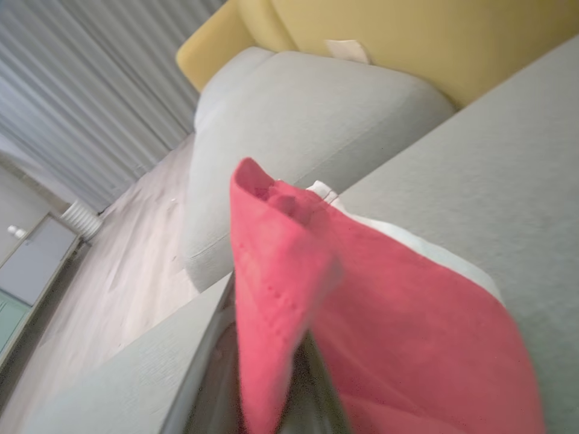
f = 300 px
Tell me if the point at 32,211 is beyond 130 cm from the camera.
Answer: Yep.
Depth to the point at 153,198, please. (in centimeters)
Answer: 246.9 cm.
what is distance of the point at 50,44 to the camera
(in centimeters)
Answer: 275.8 cm.
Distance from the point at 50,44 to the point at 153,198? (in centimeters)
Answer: 197.4 cm.
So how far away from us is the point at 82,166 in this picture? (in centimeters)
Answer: 336.1 cm.
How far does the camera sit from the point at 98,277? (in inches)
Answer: 76.1 in.
